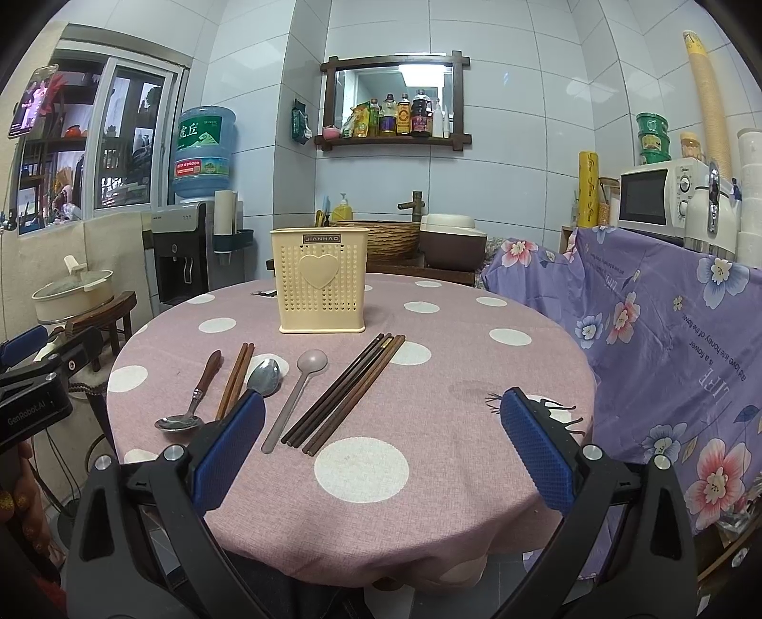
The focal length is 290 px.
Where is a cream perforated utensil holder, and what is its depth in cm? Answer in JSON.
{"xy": [320, 281], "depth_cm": 41.3}
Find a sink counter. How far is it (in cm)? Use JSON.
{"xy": [381, 237], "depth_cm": 102.4}
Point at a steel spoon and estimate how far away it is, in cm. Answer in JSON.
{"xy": [263, 377], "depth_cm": 28.6}
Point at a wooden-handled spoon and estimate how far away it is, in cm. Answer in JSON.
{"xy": [198, 394], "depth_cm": 25.4}
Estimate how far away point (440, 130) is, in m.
1.151
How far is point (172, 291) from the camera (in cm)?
101.9
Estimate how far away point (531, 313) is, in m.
0.552
